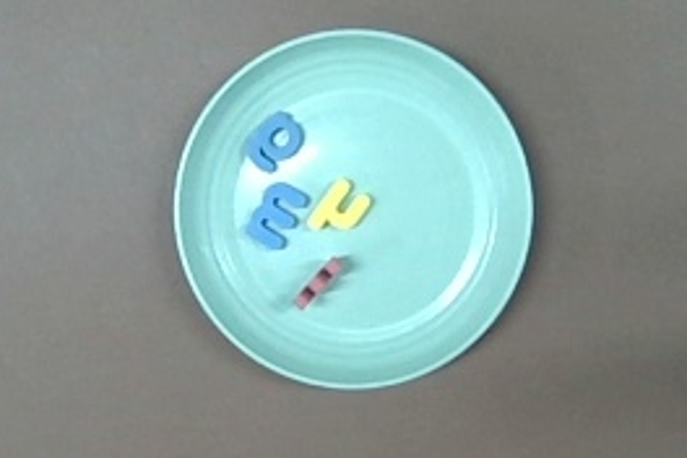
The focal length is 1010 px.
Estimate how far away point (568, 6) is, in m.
0.555
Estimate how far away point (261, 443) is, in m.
0.613
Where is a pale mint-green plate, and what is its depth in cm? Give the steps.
Pixel: (391, 118)
Endpoints: (175, 209), (532, 209)
Size in the image = 532 − 175 = 357 px
Actual size ≈ 19.9 cm
Distance = focal length × actual size / size in the image = 1010 × 19.9 / 357 = 56.3 cm
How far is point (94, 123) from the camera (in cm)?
59.3
